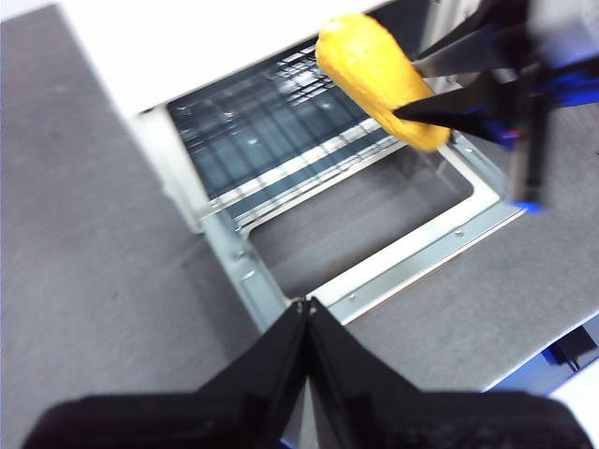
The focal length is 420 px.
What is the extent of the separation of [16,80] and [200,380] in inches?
19.52

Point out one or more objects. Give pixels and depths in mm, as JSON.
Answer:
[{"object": "lowered oven door", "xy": [373, 270], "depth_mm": 384}]

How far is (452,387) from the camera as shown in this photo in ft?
1.23

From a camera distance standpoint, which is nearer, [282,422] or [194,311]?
[282,422]

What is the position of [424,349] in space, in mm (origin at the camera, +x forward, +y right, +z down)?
(393, 109, 115)

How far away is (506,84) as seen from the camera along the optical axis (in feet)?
0.83

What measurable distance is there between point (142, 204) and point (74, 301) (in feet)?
0.40

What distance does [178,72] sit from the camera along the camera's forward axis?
283 mm

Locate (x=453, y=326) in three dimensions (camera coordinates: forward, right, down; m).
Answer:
(0.401, 0.138, 0.096)

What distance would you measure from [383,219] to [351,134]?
3.84 inches

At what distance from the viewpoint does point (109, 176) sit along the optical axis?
502 mm

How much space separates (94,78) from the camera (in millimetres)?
579

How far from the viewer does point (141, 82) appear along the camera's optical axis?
0.920 ft

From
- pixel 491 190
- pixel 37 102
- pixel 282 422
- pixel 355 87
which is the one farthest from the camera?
pixel 37 102

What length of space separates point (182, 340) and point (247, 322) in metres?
0.06

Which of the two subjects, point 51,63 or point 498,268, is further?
point 51,63

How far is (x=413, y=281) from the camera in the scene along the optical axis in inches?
14.86

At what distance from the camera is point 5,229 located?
474 millimetres
